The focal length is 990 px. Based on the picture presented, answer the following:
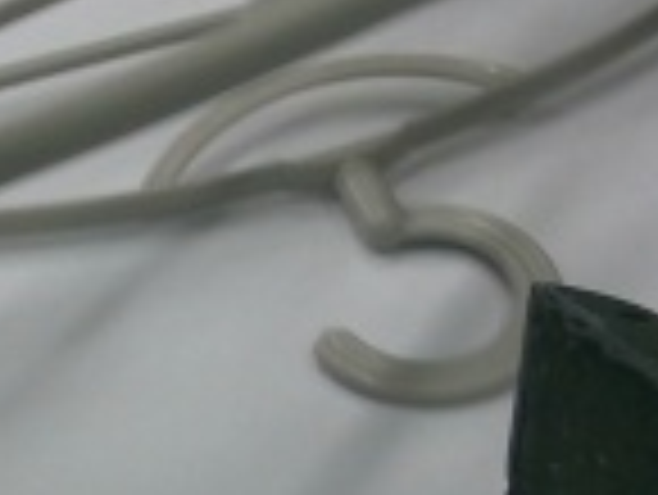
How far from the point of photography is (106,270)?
0.28 metres

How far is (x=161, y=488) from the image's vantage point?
0.22 metres

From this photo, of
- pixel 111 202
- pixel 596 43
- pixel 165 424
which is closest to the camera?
pixel 165 424

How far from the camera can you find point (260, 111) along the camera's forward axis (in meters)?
0.33

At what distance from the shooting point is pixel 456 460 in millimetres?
223

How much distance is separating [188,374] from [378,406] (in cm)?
4.9

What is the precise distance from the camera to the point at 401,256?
27.3 centimetres

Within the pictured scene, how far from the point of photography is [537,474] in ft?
0.34

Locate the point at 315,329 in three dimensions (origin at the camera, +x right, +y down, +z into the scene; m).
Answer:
(-0.004, 0.021, 0.256)

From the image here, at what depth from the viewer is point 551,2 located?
0.36 meters

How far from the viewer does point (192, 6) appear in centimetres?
39.5

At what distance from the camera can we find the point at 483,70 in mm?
324

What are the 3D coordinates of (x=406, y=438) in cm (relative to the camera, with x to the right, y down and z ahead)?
(1.6, 4.3, 22.9)

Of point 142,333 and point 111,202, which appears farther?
point 111,202

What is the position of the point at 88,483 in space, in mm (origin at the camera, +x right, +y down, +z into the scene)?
(-57, 56, 224)

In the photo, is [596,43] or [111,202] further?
[596,43]

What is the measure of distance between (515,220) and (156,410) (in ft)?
0.37

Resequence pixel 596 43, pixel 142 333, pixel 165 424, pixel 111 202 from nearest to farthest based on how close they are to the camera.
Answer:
1. pixel 165 424
2. pixel 142 333
3. pixel 111 202
4. pixel 596 43

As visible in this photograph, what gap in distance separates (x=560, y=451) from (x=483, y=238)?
171mm

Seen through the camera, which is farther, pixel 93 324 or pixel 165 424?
pixel 93 324

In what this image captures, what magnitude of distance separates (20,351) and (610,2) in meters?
0.23

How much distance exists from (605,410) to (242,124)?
24.8 centimetres

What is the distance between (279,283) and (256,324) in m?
0.02
